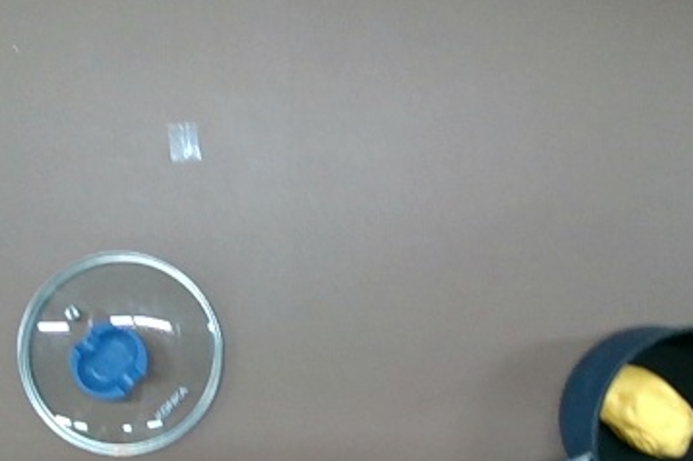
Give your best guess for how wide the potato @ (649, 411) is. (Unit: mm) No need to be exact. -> 82
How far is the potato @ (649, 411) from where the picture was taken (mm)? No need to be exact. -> 607
